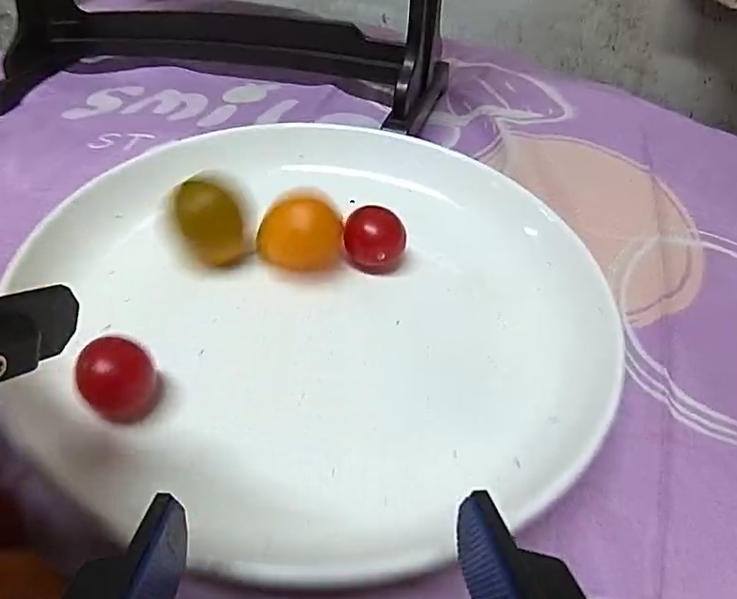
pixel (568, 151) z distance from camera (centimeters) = 36.8
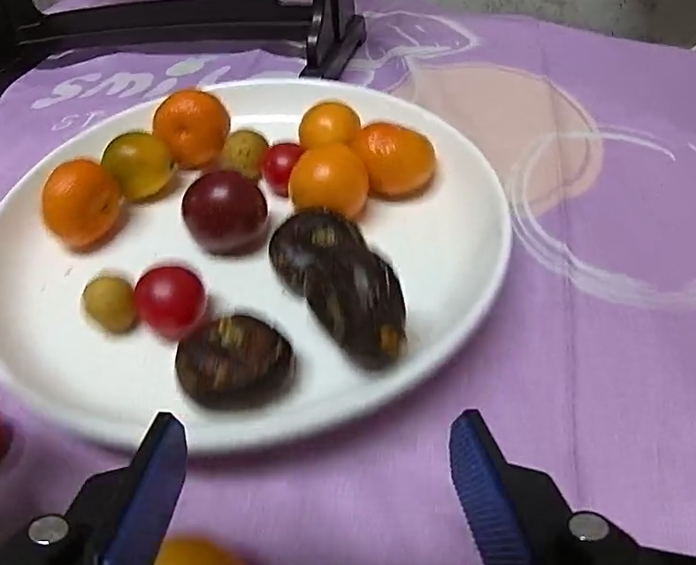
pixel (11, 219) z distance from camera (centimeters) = 24.8
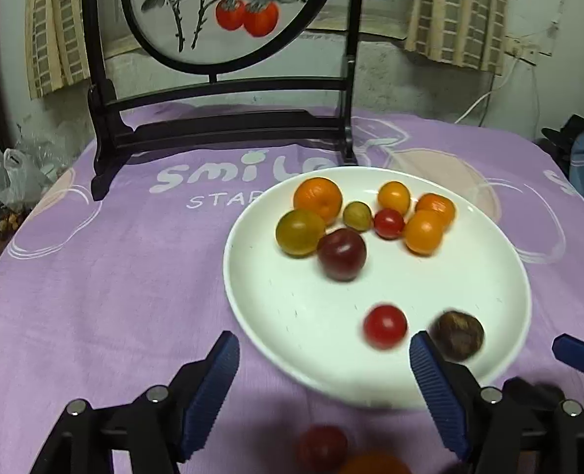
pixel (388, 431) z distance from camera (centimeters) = 15.5
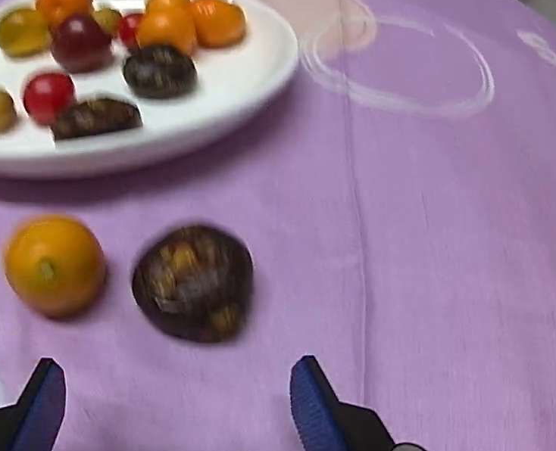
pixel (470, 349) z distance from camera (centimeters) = 16.9
